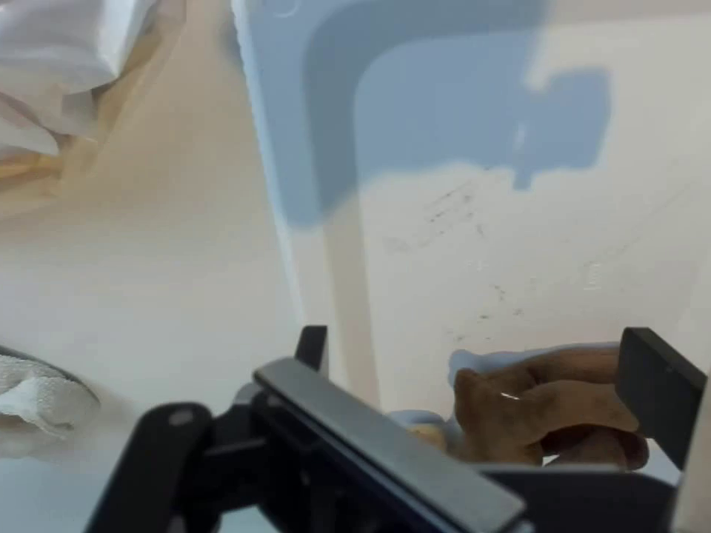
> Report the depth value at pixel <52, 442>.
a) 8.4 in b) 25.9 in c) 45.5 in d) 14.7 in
b
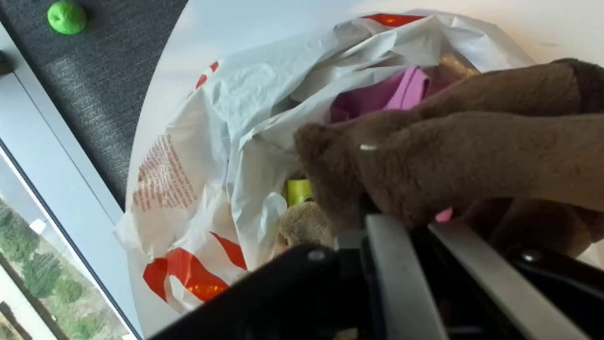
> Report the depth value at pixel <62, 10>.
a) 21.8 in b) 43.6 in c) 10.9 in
b
